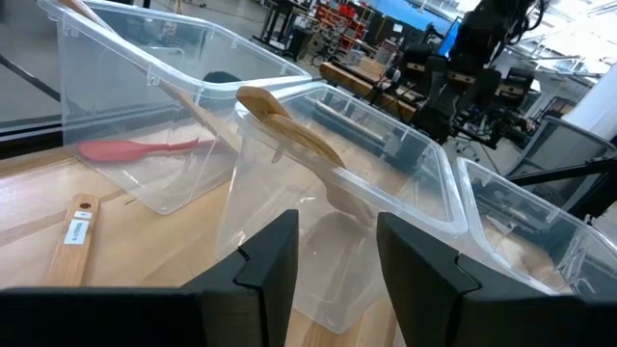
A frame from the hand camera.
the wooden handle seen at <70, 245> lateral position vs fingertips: 8.0 in left
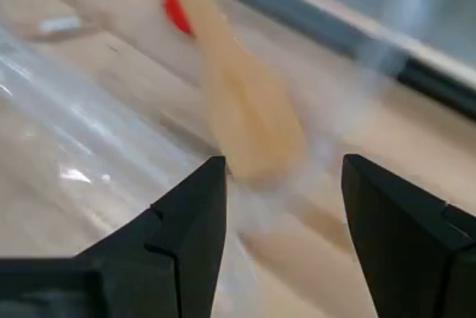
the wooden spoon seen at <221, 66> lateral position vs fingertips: 1.3 in left
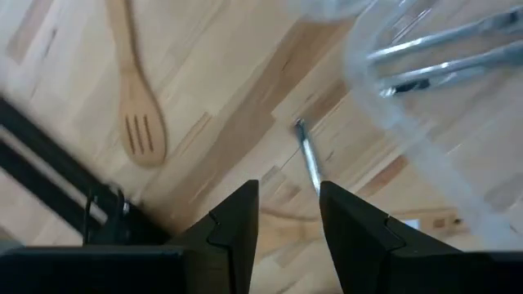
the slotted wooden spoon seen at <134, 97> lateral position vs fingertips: 6.6 in left
